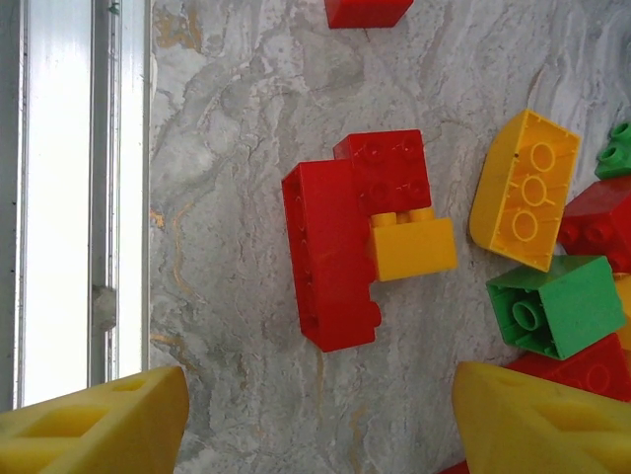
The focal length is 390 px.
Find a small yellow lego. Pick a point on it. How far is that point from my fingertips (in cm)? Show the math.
Where the fingertips would meet: pixel (321, 383), depth ≈ 9.3 cm
Small yellow lego: pixel (412, 246), depth ≈ 13.7 cm
Forward = object depth − fingertip depth = 13.7 − 9.3 = 4.4 cm
Right of the fingertips ≈ 3.3 cm
Down from the fingertips ≈ -3.2 cm
Total distance = √(forward² + right² + down²) = √(4.4² + 3.3² + (-3.2)²) = 6.4 cm
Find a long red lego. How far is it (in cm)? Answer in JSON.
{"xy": [325, 257], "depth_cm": 12.8}
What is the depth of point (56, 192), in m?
0.137
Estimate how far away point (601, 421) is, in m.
0.065
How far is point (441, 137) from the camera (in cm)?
17.9
